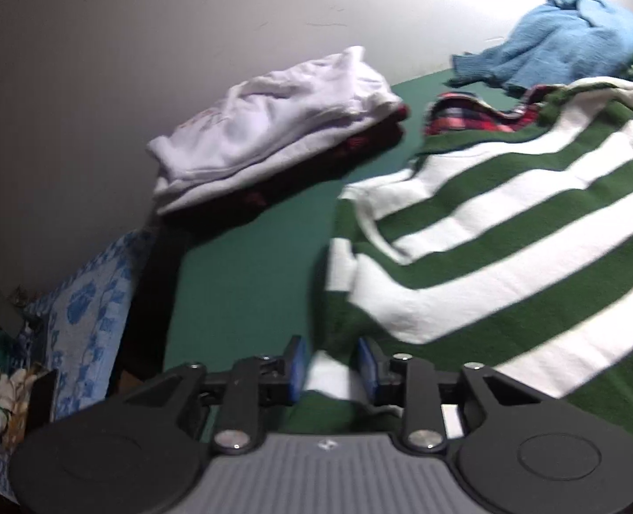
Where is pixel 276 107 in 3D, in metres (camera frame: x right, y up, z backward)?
(-0.044, 0.163, -0.329)

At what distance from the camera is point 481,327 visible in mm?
153

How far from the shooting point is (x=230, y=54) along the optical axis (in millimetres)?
399

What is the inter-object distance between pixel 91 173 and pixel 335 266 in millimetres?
504

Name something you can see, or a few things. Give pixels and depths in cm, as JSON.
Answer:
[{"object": "folded white garment", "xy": [276, 116], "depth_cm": 31.3}, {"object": "green desk", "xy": [241, 279], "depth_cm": 26.7}, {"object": "plaid shirt", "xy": [466, 117], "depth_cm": 25.8}, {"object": "striped sweater", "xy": [518, 252], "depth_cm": 17.5}]

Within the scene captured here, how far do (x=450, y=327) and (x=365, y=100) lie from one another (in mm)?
225

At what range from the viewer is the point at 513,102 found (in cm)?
31.0

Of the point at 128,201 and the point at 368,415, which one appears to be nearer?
the point at 368,415

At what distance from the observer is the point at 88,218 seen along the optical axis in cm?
50.6

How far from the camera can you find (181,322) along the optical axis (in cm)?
26.0

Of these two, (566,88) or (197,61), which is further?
(197,61)

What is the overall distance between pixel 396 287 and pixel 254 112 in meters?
0.261

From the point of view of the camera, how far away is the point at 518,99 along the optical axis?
1.022 feet

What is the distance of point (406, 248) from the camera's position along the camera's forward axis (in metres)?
0.214

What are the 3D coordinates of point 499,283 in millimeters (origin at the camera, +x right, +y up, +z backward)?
(105, -15, -167)

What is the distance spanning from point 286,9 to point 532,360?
493 mm

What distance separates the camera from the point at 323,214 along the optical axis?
0.285 metres

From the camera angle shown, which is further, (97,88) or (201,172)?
(97,88)
